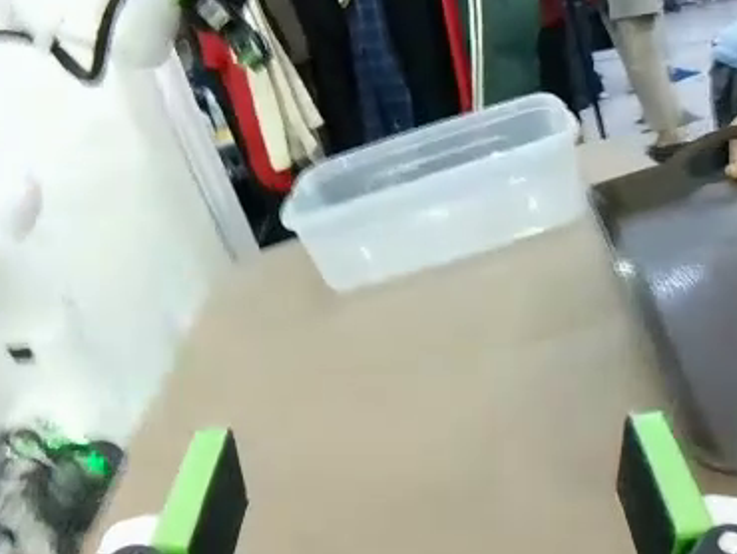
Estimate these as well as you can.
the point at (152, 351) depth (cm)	213.5
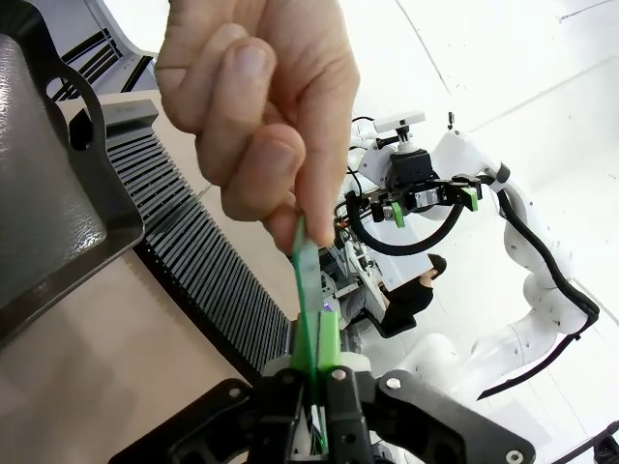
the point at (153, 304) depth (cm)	35.4
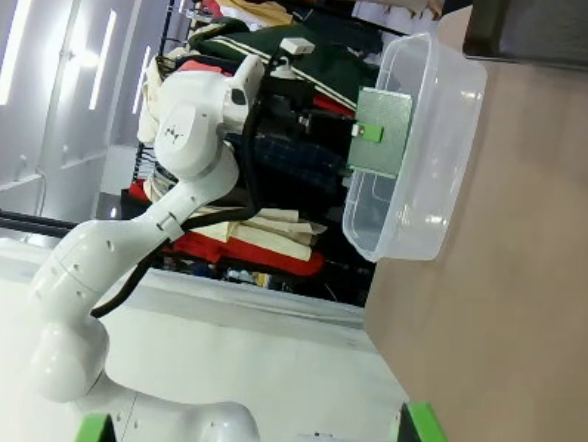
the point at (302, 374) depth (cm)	198.3
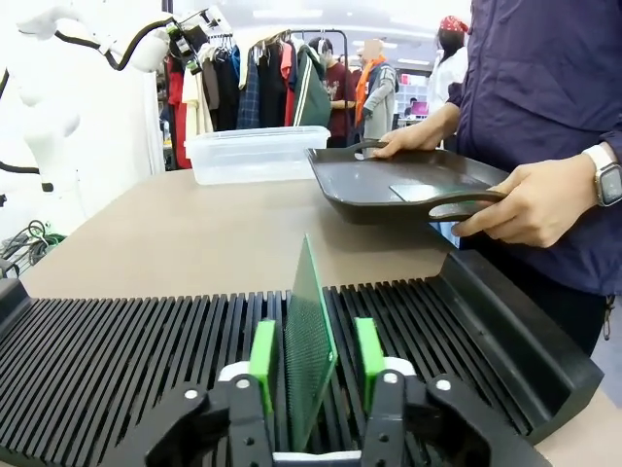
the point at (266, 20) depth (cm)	482.4
